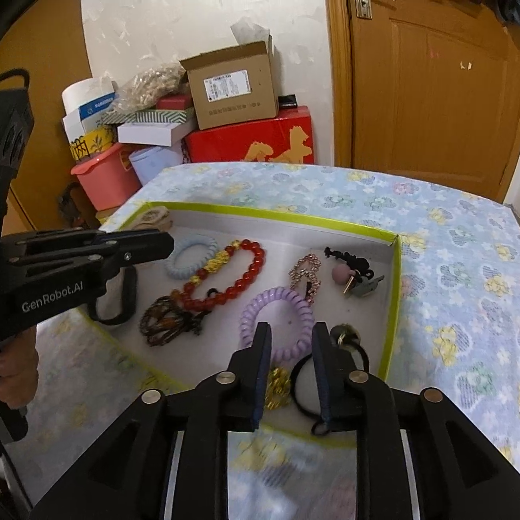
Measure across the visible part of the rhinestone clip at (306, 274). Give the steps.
Real size ≈ 2.7 cm
Opposite edges: (294, 264), (320, 285)
Size in pixels = √((320 - 294)² + (285 - 264)²) = 33 px
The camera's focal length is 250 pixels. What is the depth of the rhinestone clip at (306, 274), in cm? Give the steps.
Distance = focal length · real size / size in pixels = 250 · 2.7 / 33 = 20.5 cm
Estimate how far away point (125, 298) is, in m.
0.176
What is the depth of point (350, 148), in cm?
81.9
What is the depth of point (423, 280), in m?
0.181
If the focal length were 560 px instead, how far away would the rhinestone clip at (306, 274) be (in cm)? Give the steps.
Distance = focal length · real size / size in pixels = 560 · 2.7 / 33 = 45.8 cm
